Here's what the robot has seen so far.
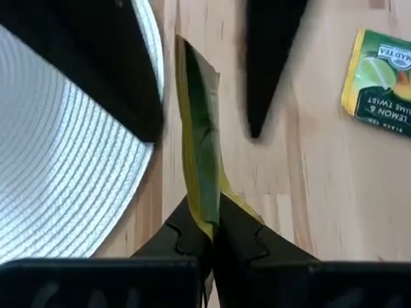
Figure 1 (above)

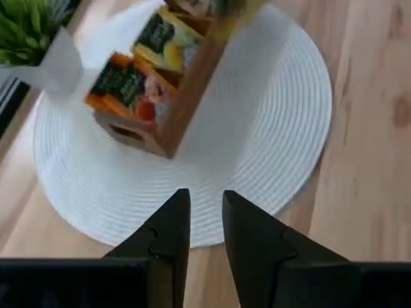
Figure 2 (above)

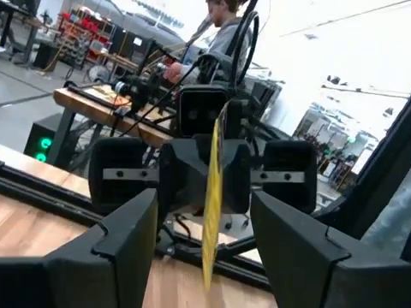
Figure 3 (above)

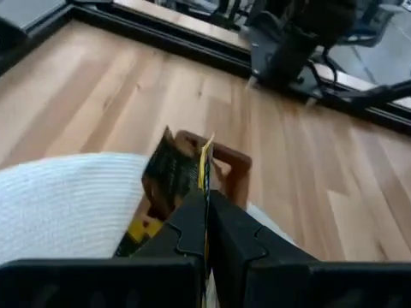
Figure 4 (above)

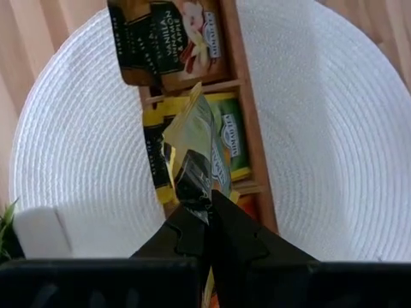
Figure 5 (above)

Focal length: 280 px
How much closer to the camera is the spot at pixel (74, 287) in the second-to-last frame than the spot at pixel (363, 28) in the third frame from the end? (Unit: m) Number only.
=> 4.724
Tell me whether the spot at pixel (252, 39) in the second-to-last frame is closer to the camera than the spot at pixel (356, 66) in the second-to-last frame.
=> yes
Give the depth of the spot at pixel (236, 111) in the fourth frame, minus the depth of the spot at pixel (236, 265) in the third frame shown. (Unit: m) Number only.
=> -0.223
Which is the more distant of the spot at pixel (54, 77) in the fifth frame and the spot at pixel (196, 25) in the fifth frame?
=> spot at pixel (54, 77) in the fifth frame
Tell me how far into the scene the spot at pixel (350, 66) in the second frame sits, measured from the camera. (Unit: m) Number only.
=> 0.319
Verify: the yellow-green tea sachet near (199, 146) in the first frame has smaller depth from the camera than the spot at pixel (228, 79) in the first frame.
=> yes
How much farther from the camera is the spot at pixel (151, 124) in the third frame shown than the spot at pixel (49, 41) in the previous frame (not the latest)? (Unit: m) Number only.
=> 1.229
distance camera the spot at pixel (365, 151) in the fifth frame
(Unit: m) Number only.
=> 0.246
